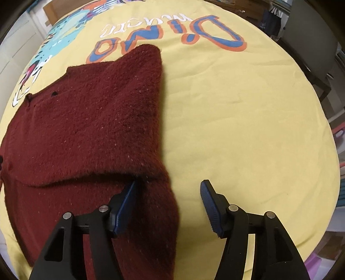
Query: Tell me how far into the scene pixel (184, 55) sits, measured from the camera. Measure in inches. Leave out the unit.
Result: 7.0
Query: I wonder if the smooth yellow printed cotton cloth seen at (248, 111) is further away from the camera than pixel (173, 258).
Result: yes
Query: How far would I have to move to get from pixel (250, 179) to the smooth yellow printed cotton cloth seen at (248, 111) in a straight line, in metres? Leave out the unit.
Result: 0.086
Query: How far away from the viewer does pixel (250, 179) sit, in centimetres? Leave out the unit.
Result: 12.8
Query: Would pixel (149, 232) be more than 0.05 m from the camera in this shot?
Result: yes
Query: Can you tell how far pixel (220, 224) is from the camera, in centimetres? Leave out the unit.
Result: 6.1
